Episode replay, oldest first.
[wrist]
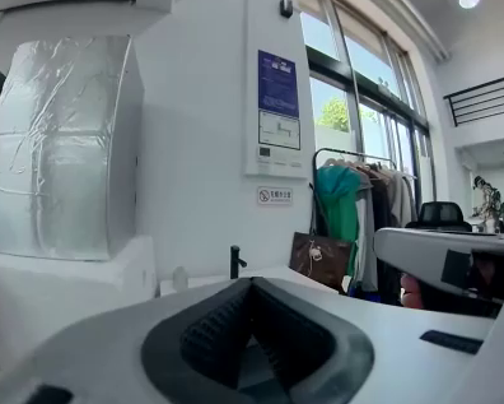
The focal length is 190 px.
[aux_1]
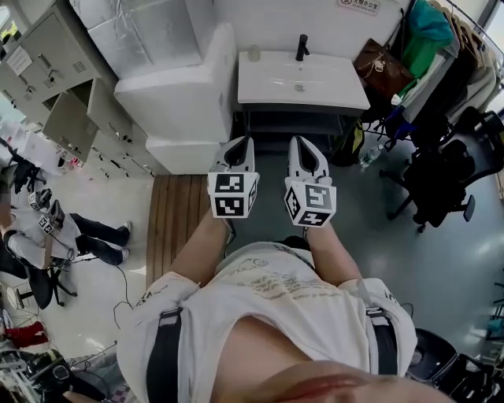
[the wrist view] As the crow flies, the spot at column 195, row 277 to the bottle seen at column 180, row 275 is 15.8 cm.
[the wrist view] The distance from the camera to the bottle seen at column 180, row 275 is 81.0 cm.
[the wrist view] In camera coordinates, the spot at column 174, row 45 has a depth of 88.2 cm.
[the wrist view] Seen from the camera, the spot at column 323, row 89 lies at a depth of 187.2 cm.
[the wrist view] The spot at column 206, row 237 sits 98.2 cm from the camera.
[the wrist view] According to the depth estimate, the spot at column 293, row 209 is 121.1 cm from the camera.
